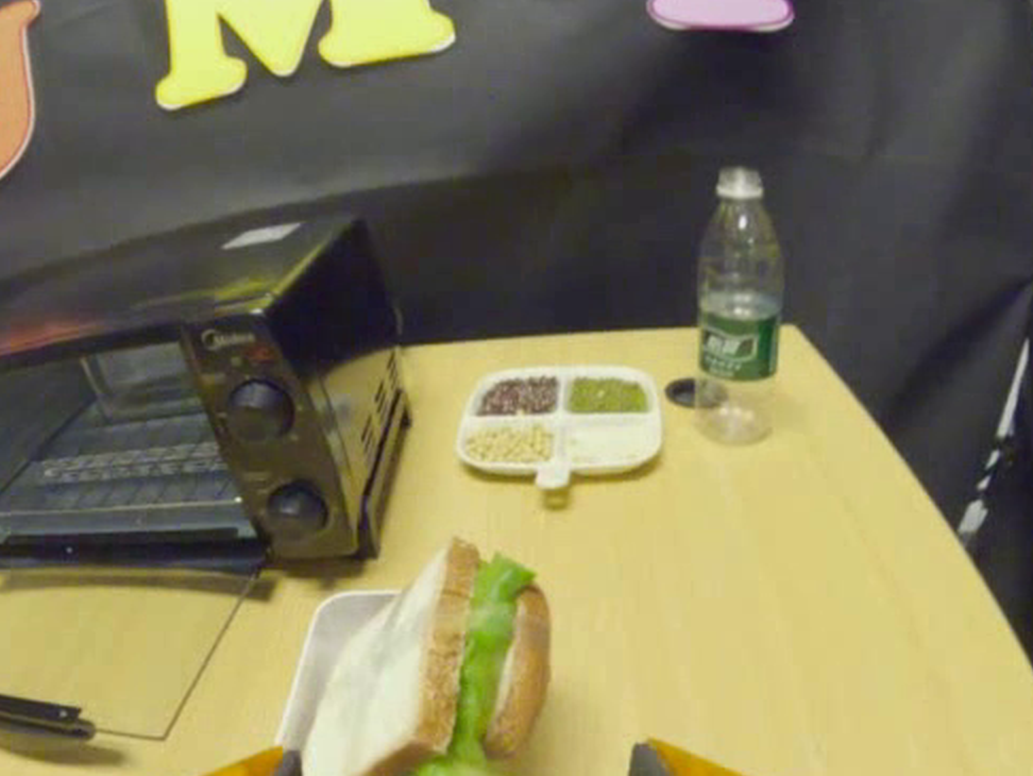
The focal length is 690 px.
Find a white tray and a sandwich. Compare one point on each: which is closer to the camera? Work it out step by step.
White tray: pixel (598, 443), depth ≈ 51.6 cm
Sandwich: pixel (438, 677), depth ≈ 20.6 cm
Comparison: 20.6 < 51.6
Closer to the camera: sandwich
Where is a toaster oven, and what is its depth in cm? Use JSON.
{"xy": [156, 417], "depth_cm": 56.4}
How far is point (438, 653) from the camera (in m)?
0.211
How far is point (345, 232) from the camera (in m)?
0.447
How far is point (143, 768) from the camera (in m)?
0.317
